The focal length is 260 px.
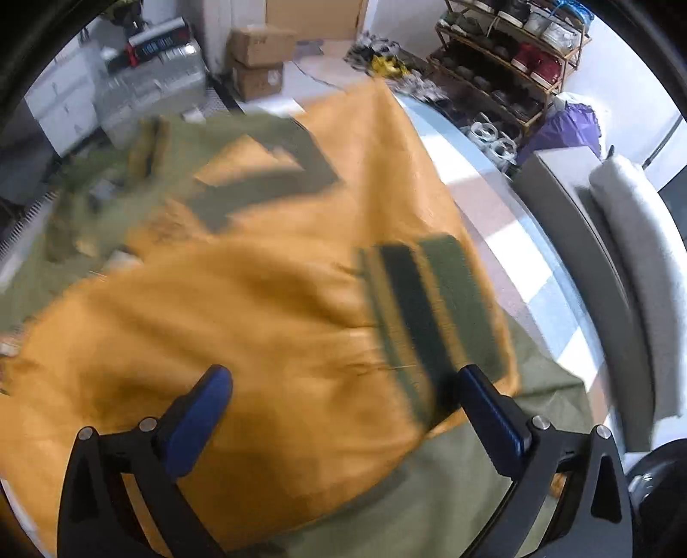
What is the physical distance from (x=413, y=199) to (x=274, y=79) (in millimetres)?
1021

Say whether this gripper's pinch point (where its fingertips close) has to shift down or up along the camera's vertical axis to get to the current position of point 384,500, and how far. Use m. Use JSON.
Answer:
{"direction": "down", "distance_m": 0.072}

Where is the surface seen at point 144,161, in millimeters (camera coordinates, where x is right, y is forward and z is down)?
(-151, 142, -99)

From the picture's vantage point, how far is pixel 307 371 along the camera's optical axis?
0.115 m

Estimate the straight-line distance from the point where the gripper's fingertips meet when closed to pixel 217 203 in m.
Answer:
0.115

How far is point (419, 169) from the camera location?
5.79 inches

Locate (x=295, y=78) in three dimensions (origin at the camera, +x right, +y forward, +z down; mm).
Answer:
(-212, 896, -954)

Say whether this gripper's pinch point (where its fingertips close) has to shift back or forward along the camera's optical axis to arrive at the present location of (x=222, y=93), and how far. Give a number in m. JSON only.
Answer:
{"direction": "forward", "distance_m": 0.677}

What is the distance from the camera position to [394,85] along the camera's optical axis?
0.912 metres

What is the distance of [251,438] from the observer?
101 millimetres

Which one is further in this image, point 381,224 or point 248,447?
point 381,224

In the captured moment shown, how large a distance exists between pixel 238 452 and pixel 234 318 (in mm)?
64

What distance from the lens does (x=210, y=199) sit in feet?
0.460

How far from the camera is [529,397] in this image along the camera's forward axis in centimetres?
11.7

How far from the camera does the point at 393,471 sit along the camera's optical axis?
0.359ft

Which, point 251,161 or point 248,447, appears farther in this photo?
point 251,161

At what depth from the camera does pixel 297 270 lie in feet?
0.398

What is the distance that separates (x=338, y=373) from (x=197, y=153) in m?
0.169

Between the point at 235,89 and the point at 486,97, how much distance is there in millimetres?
1056

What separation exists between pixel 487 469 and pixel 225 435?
0.141 metres

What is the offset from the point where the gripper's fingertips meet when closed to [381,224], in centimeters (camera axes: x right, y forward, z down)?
(2.1, 1.1, -7.1)

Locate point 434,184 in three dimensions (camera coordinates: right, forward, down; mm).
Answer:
(57, 149, -66)

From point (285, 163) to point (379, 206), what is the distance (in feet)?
0.215

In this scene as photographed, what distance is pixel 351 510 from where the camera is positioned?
0.324 feet

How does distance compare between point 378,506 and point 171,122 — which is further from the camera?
point 171,122
